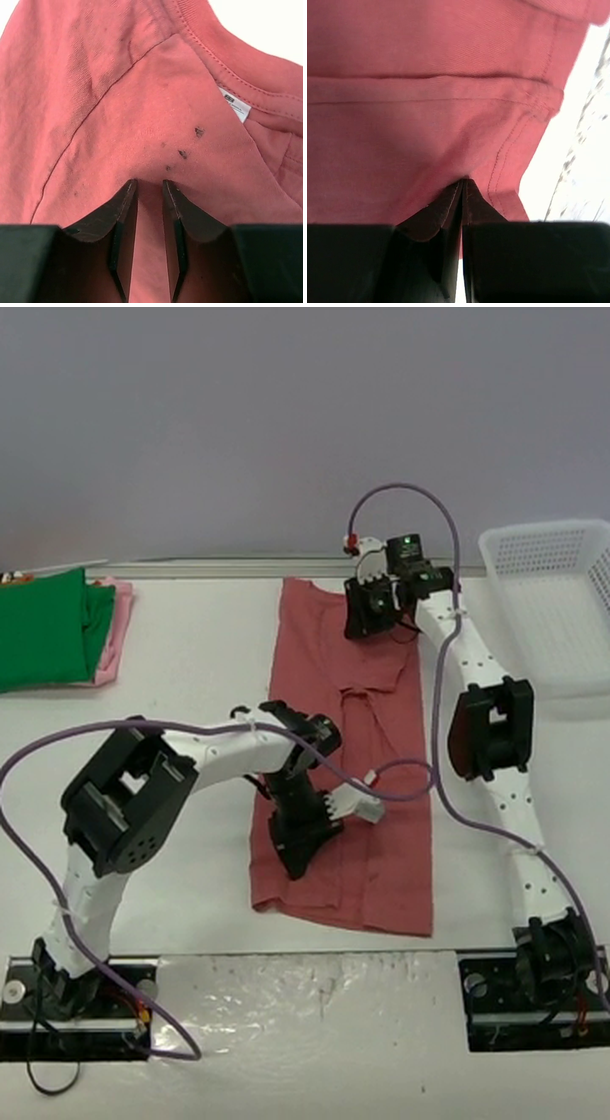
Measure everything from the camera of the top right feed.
(1) Does the surface at <316, 206> sit beyond the 2.2 in mark from the camera?
Solution: yes
(2) Please tell me the depth of the red cloth at <400, 127> as seen from the camera. (Unit: inches) A rough figure will do.
Solution: 4
(3) Estimate the depth separation of the surface at <337, 140> relative to the surface at <312, 10>. (Unit: inches) A rough figure will do.
Solution: 1
(4) How far off is the surface at <427, 206> from whoever took this picture? (Unit: inches) A rough figure will do.
Solution: 4
(5) Need the farther of the surface at <439, 118> and the surface at <539, 232> from the camera.
Solution: surface at <439, 118>
(6) Would you say the surface at <498, 41> sits under 2.5 in away from the camera?
Solution: no
(7) Report the point-to-point distance between the surface at <439, 118> and the surface at <498, 41>. (Unit: inches) A rough figure will do.
Solution: 2
(8) what's the real distance the surface at <312, 10> to the red cloth at <400, 127>
(Unit: inches) A rough figure will do.
Solution: 2
